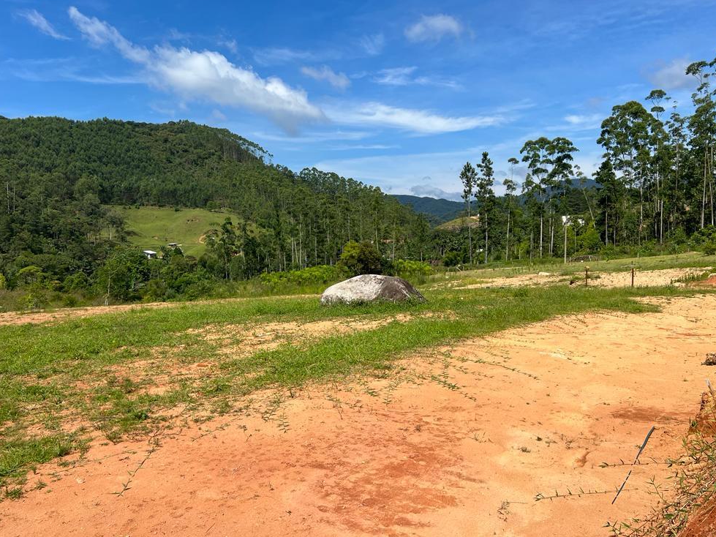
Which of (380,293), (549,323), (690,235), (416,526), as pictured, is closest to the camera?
(416,526)

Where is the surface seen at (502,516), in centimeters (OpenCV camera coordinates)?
(107, 184, 334)

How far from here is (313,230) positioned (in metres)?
57.8

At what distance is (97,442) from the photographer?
181 inches

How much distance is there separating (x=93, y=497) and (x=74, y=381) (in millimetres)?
3705

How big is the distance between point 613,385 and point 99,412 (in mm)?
6538

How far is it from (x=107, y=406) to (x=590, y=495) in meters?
5.35

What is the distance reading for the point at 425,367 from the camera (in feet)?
22.8

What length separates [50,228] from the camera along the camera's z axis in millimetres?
65719

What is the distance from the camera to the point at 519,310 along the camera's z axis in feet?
37.7

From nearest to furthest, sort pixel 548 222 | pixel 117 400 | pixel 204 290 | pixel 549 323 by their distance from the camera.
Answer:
pixel 117 400
pixel 549 323
pixel 204 290
pixel 548 222

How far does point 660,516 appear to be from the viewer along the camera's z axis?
293cm

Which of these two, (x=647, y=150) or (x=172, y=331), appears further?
(x=647, y=150)

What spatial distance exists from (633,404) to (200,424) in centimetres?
505

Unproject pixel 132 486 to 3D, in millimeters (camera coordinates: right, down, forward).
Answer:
(-1882, 1819, 3769)

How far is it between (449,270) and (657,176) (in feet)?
75.9

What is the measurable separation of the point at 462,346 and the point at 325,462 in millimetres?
4642

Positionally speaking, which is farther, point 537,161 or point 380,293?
point 537,161

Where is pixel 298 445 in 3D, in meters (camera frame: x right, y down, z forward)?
(-0.59, 1.75, 4.48)

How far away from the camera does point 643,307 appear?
11.5 metres

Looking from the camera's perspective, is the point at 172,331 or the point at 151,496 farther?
the point at 172,331

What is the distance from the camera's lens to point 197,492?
12.1 feet

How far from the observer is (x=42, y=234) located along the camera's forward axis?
6318 cm
